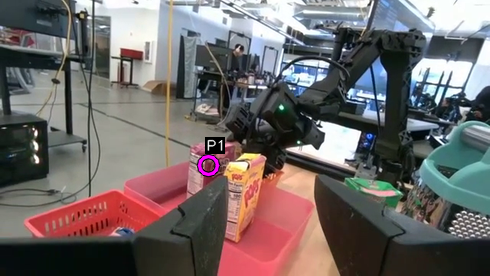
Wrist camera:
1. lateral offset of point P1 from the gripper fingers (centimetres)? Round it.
left 7
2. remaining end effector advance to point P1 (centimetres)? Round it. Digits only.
26
